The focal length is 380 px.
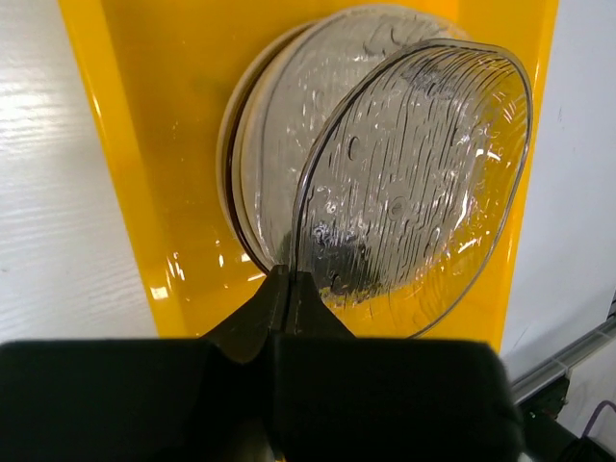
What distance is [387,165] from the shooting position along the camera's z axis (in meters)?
0.182

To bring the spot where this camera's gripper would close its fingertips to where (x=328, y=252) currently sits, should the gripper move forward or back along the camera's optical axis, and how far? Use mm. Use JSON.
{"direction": "forward", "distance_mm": 36}

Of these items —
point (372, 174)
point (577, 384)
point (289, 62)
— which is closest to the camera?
point (289, 62)

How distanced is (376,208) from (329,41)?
7.9 cm

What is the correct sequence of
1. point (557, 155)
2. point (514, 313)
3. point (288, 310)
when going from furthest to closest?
point (514, 313) > point (557, 155) > point (288, 310)

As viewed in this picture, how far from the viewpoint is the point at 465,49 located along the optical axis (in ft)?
0.575

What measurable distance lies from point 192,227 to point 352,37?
129 mm

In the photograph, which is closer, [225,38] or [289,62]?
[289,62]

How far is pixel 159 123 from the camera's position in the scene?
18.8 cm

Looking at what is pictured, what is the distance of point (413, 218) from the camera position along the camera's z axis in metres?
0.201

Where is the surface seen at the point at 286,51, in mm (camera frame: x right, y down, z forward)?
(-9, -78, 160)

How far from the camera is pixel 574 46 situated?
0.324 metres

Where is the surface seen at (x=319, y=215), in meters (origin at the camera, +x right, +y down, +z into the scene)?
(0.005, -0.009, 0.176)

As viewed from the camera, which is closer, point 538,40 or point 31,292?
point 31,292

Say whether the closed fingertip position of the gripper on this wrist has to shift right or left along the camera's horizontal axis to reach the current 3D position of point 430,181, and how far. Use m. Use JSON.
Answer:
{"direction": "right", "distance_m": 0.070}

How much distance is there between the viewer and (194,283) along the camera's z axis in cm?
22.7

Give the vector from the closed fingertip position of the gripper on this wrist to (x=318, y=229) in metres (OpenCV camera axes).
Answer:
(0.011, -0.019, 0.029)

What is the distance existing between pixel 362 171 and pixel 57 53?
0.468 ft

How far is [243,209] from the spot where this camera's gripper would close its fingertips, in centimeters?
4.6

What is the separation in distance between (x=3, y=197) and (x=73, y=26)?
9.7 centimetres

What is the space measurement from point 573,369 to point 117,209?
0.646 m

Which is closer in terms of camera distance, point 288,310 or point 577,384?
point 288,310

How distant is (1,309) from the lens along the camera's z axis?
18.3 centimetres

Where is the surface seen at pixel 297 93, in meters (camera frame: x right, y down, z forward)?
(-0.004, -0.062, 0.165)

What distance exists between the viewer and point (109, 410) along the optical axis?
0.030 metres

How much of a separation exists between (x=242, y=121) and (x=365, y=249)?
87mm

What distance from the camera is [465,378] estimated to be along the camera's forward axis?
0.105 feet
